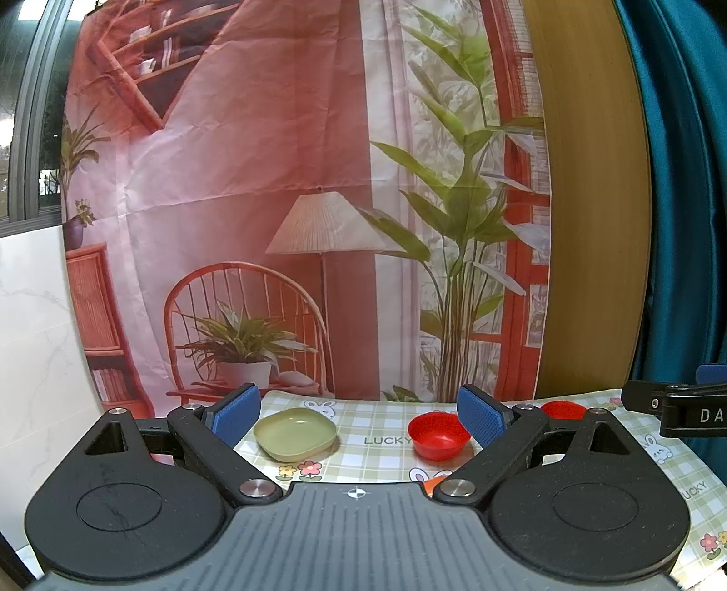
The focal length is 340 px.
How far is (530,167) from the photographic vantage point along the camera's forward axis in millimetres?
600

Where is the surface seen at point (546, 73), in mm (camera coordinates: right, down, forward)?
(437, -539, 556)

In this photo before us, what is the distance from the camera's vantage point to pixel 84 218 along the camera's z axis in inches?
25.72

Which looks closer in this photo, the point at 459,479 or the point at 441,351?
the point at 459,479

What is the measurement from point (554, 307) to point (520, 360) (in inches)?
5.80

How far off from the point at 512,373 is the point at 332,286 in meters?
0.47

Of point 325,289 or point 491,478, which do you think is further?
point 325,289

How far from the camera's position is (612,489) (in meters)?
0.05

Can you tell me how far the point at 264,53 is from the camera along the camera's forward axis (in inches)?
21.41

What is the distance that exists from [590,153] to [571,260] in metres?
0.26

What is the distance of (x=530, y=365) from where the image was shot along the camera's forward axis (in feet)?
2.37

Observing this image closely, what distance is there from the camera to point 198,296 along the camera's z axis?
72.0cm

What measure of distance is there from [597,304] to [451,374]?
405 mm

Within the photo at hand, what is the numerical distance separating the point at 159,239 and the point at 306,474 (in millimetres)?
589

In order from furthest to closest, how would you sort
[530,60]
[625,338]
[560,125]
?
[625,338] → [560,125] → [530,60]

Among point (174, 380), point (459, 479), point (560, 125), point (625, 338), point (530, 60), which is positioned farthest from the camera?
point (174, 380)

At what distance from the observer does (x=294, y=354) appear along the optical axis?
0.78m

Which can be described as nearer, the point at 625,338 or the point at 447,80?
the point at 447,80

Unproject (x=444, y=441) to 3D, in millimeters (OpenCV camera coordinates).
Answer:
(163, 255, 594)

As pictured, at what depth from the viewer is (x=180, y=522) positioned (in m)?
0.04

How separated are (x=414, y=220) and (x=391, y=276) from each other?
0.12 m

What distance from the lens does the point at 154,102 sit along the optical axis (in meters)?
0.57

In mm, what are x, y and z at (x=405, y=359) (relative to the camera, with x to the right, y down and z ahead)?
(109, 121, 767)
